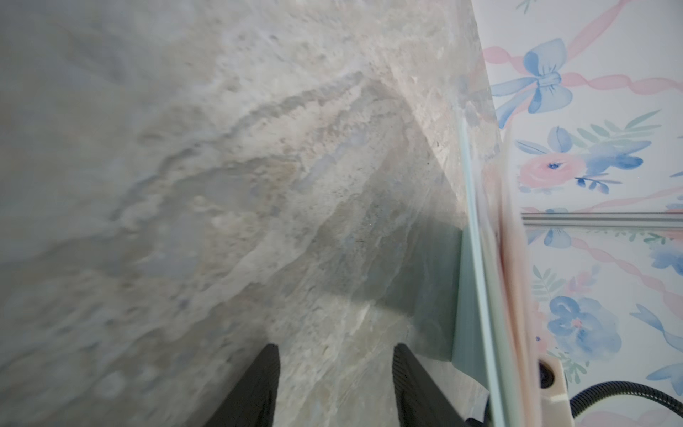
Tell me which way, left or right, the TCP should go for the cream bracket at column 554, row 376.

right

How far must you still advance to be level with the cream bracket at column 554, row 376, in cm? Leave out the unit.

5.8

